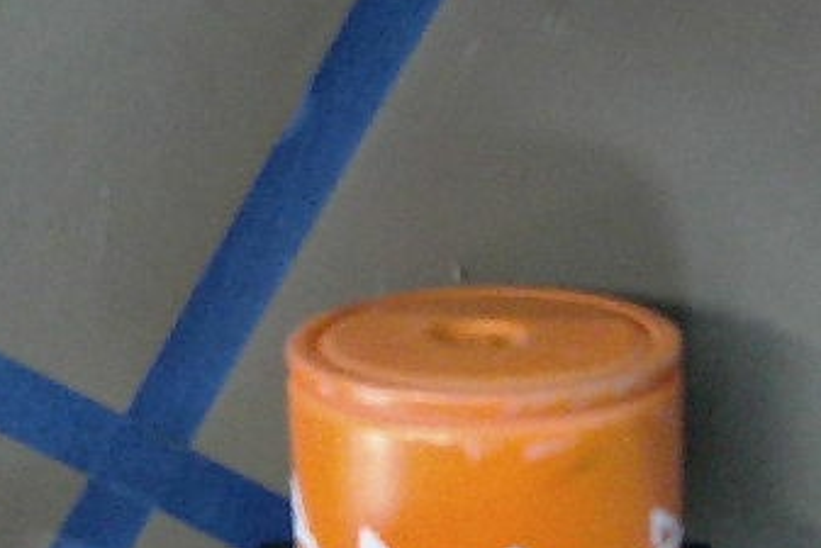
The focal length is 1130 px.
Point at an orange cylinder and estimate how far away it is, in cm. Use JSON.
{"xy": [488, 432], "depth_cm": 11.7}
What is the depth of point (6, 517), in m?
0.156
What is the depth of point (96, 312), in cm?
15.3
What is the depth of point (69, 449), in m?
0.156
